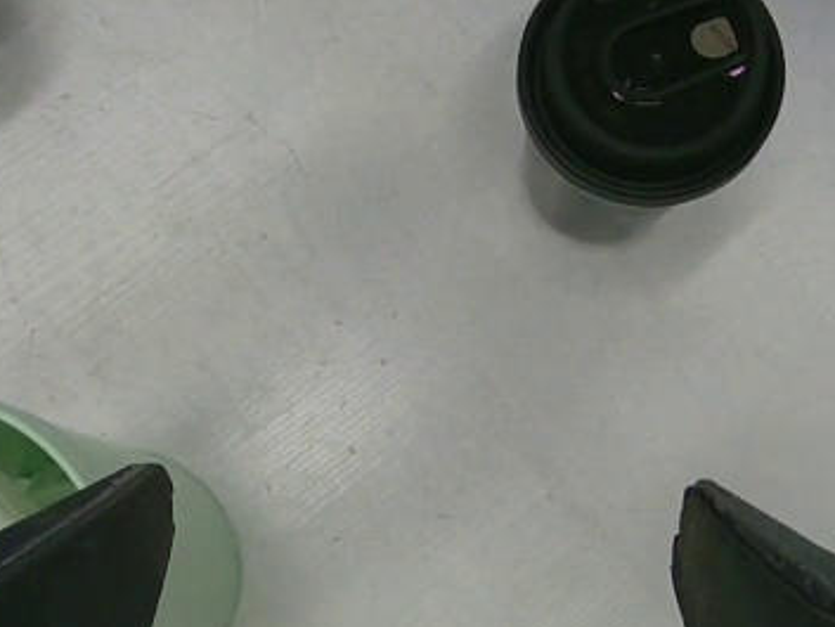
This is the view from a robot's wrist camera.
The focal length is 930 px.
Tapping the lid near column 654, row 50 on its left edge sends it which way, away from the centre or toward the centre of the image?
away from the centre
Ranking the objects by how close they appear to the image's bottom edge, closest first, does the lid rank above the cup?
no
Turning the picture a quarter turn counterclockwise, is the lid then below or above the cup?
above
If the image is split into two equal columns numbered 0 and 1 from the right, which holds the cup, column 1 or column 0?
column 1
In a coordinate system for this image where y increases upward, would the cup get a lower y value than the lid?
yes
